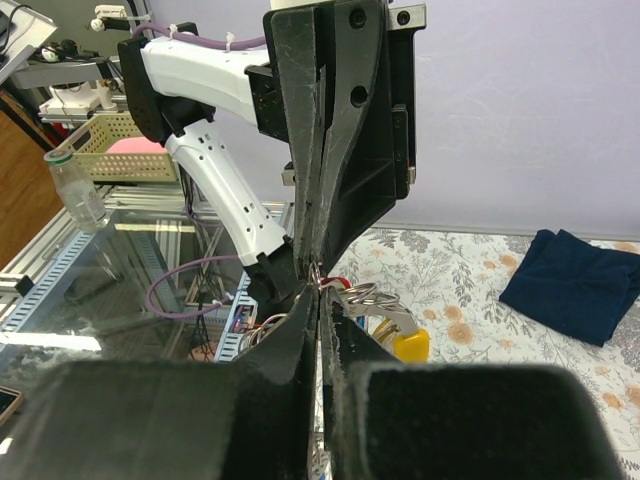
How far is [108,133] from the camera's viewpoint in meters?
1.09

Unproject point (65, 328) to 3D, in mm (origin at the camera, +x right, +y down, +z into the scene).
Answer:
(-424, 138, 636)

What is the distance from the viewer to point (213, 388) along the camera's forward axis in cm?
3.3

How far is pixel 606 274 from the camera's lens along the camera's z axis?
2.073 feet

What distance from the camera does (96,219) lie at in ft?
2.62

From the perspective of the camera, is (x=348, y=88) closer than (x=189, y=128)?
Yes

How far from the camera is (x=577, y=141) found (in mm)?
707

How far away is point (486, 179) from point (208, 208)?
588 mm

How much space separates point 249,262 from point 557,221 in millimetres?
675

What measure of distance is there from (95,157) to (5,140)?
4.739ft

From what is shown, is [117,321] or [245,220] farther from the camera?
[117,321]

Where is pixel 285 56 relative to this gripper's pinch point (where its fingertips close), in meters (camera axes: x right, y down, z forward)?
(-0.017, -0.106, 0.031)

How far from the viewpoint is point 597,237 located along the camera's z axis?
0.81 metres

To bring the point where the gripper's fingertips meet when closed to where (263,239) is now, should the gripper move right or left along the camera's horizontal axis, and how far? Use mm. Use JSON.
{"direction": "left", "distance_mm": 79}

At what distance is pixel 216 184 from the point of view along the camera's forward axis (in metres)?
0.50

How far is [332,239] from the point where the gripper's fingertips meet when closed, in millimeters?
30

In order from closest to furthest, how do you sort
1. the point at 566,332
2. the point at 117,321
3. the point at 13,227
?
the point at 566,332 → the point at 117,321 → the point at 13,227

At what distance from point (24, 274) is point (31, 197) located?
1.68 m

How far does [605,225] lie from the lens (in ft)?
2.70

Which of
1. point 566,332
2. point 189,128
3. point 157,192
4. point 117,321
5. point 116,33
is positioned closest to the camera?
point 189,128

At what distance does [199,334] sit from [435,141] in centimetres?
54.4

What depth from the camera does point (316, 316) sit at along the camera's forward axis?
112mm

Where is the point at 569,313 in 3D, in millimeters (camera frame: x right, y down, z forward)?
(382, 107, 602)

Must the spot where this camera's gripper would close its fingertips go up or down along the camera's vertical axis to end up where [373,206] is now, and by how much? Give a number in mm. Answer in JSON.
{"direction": "up", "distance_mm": 39}

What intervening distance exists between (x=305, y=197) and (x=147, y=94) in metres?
0.37

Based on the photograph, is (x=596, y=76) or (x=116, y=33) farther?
(x=116, y=33)

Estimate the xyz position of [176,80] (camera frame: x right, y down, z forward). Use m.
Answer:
(-0.155, -0.173, 0.409)
